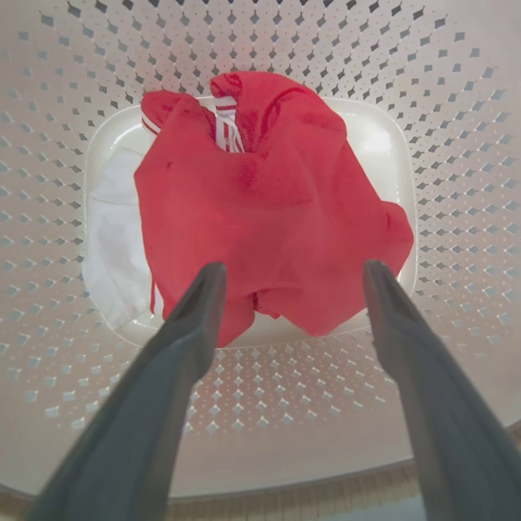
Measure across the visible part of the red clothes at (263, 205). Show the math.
Real span ≈ 14.9 cm
Edges: (141, 223), (374, 190)
Apparent span = √((374 - 141)² + (223 - 190)²) = 235 px
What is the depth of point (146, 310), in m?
0.284
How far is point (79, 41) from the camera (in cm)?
19.2
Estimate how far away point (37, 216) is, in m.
0.217
